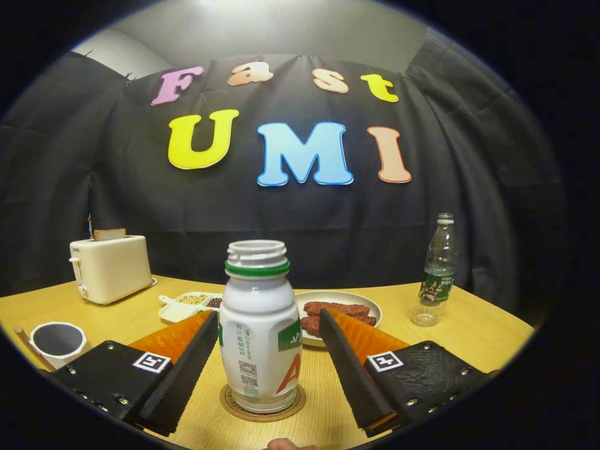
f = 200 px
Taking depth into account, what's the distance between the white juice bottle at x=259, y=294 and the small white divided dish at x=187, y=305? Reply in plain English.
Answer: Approximately 322 mm.
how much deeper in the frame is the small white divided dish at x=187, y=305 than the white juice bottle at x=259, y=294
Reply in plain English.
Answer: About 220 mm.
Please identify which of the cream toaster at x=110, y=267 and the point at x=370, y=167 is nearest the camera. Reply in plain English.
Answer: The cream toaster at x=110, y=267.
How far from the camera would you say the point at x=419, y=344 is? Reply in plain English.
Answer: It's roughly 77 mm from the lens.
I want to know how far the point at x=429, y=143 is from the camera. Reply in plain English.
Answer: I'd estimate 640 mm.
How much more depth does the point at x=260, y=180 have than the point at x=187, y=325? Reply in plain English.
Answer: About 516 mm further away.
